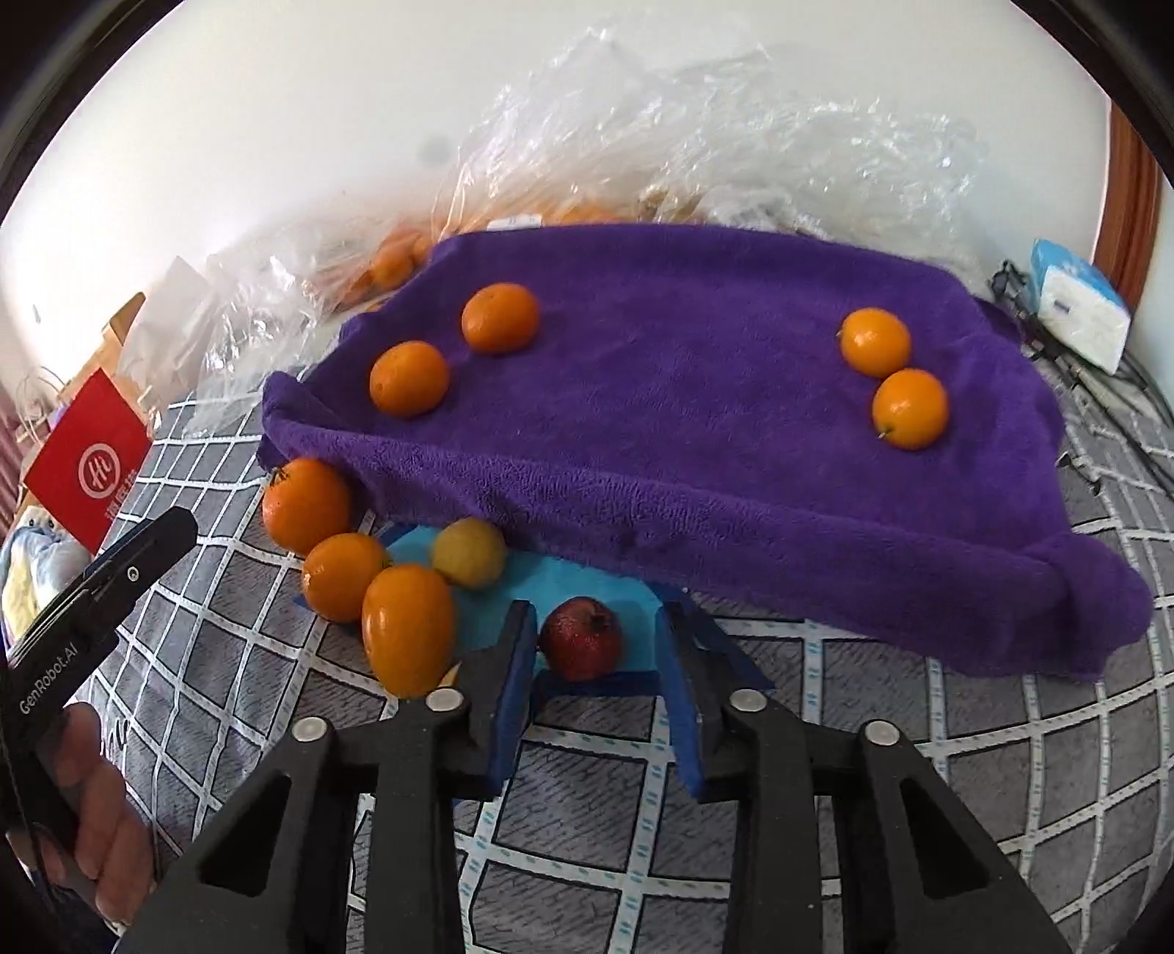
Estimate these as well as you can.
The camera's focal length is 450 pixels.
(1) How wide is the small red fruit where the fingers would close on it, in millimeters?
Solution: From the image, the width of the small red fruit is estimated at 21mm.
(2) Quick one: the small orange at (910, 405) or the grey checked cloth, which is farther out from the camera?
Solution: Of the grey checked cloth and the small orange at (910, 405), the one farther from the camera is the small orange.
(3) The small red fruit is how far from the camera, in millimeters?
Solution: From the lens, the small red fruit is about 111mm away.
